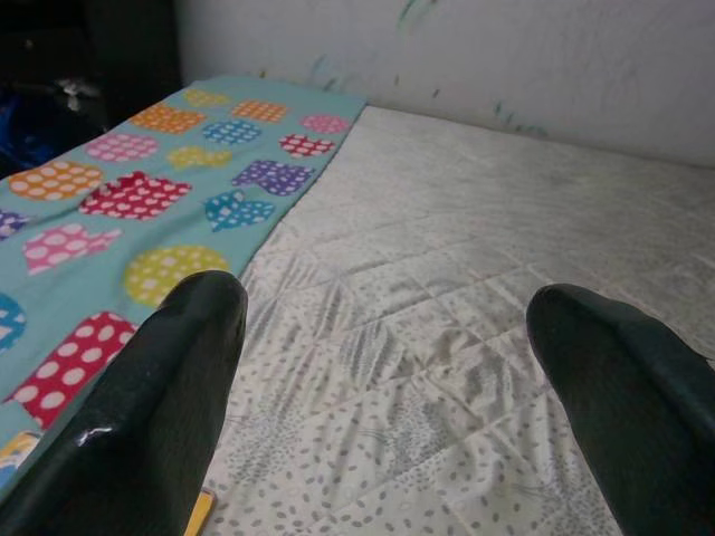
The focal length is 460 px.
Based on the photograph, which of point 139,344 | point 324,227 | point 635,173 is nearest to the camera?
point 139,344

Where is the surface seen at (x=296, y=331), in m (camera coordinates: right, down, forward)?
(-0.079, 0.078, 0.558)

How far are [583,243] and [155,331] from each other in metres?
0.870

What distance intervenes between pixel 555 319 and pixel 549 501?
405 mm

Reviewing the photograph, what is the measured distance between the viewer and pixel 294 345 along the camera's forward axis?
1.762 feet

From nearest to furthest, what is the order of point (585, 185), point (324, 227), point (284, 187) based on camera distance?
point (324, 227) → point (284, 187) → point (585, 185)

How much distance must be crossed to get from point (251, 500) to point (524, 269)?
20.86 inches

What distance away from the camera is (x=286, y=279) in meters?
0.634

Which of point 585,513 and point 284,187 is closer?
point 585,513

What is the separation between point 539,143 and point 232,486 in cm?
116.3

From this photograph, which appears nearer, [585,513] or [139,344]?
[139,344]

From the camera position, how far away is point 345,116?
3.900 feet

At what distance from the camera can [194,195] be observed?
0.773 metres

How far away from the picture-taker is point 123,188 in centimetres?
76.6

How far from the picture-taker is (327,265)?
26.52 inches

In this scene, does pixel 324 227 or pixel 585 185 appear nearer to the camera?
pixel 324 227

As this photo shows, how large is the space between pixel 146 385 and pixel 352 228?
0.708 metres

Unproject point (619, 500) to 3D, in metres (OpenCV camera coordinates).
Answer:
(0.041, 0.037, 0.072)

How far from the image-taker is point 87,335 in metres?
0.503

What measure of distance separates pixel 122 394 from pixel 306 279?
0.581 meters

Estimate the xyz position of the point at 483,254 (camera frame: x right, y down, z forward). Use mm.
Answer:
(201, -22, 753)

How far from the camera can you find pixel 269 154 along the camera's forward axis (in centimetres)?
94.3

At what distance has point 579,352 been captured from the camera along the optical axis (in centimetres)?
8.3
